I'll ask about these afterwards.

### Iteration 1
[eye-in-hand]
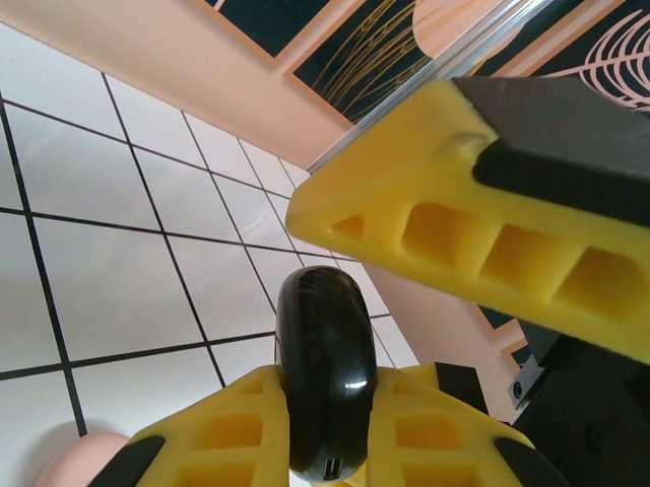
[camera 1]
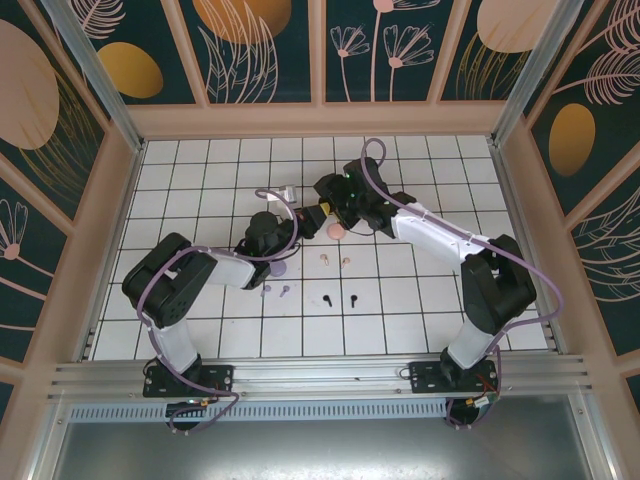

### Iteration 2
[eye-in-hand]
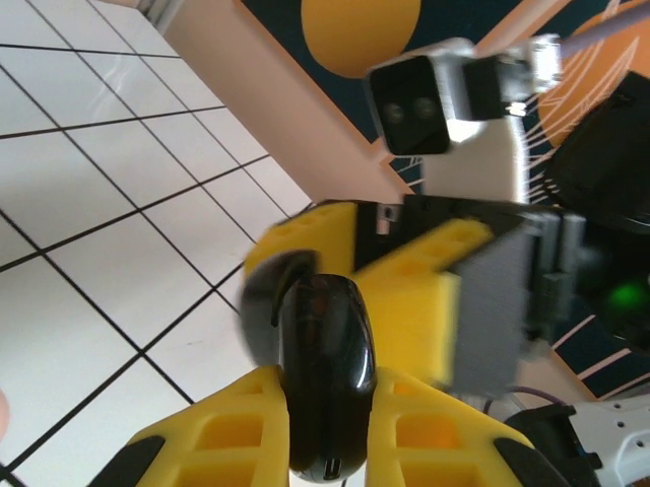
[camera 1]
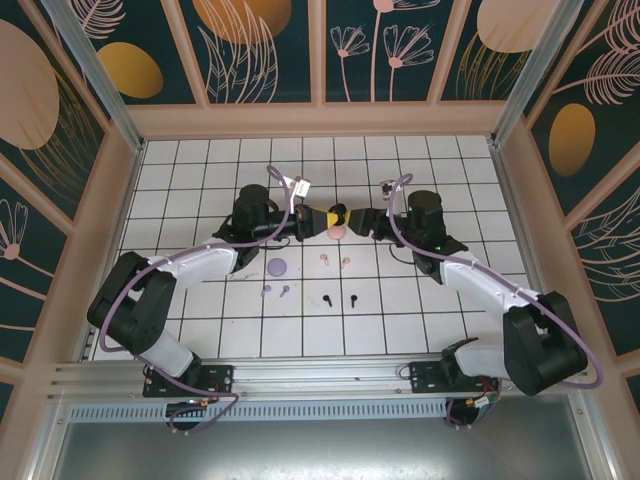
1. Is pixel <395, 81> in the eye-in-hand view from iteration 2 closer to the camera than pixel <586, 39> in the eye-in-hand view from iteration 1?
Yep.

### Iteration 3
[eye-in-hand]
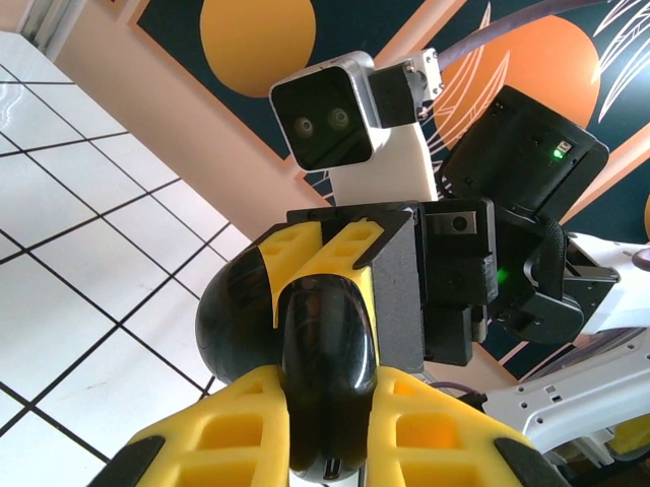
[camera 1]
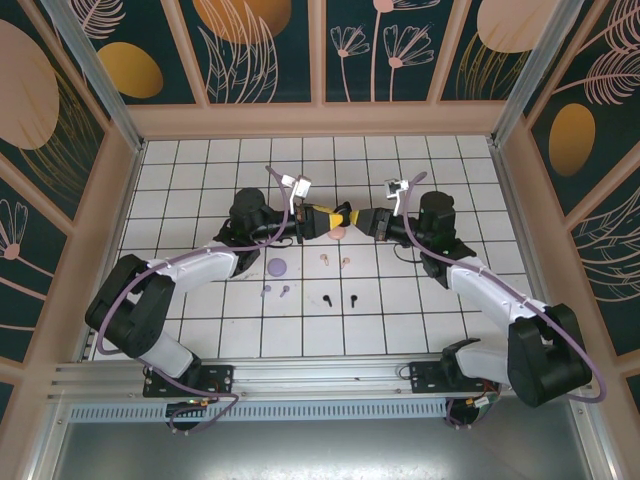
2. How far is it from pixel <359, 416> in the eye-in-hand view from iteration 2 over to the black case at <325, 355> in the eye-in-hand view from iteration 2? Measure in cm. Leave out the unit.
1.4
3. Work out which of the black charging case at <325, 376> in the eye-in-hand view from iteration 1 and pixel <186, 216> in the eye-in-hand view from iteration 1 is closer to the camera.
black charging case at <325, 376> in the eye-in-hand view from iteration 1
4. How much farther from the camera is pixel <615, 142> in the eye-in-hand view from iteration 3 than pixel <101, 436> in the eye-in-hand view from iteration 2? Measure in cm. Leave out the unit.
34.6
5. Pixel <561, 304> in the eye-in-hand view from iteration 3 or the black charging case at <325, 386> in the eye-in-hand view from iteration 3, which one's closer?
black charging case at <325, 386> in the eye-in-hand view from iteration 3
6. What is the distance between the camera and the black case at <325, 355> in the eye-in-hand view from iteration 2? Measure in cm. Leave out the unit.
7.5
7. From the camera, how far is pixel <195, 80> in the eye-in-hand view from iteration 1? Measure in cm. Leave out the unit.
49.6
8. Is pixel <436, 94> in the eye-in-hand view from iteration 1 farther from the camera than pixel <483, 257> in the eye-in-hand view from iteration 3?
Nope.
